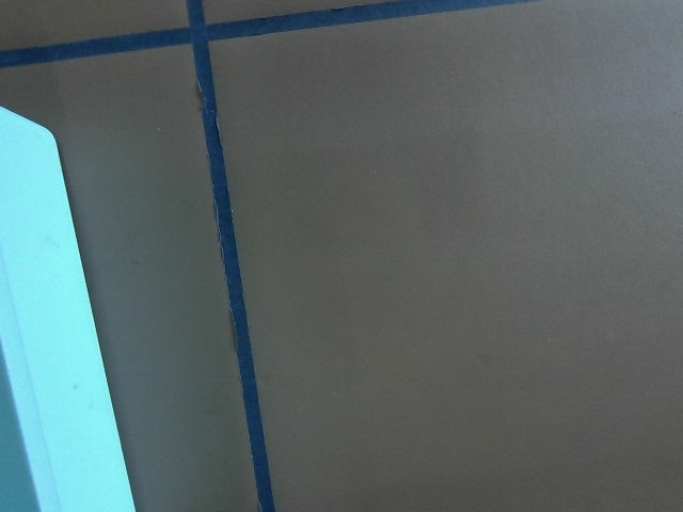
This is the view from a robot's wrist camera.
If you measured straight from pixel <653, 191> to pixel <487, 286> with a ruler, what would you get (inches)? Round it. Somewhere around 5 in.
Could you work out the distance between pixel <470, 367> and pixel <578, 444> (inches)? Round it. ~4 in
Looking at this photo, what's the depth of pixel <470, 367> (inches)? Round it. Somewhere near 13 in.
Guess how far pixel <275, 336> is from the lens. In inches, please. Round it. It's 13 in away.
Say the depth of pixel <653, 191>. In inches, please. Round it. Its depth is about 13 in.
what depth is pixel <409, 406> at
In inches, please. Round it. Maybe 13 in.
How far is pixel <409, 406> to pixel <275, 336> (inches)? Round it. I'd say 4 in.
